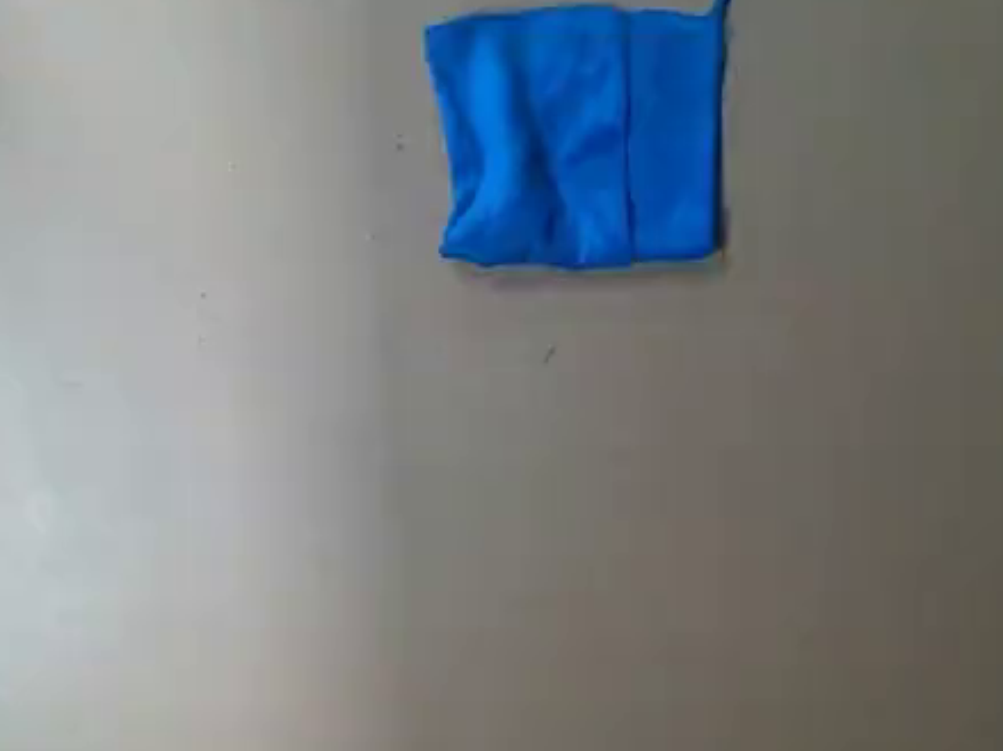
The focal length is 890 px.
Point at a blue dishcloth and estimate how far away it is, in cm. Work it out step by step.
Location: (581, 138)
Opposite edges: (438, 119), (723, 97)
Span in pixels = √((723 − 438)² + (119 − 97)²) = 286 px
True span ≈ 17.1 cm
Depth = focal length × true span ÷ span in pixels = 890 × 17.1 ÷ 286 = 53.2 cm
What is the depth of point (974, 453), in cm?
58.0
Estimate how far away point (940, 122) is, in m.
0.53
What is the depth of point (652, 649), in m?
0.62
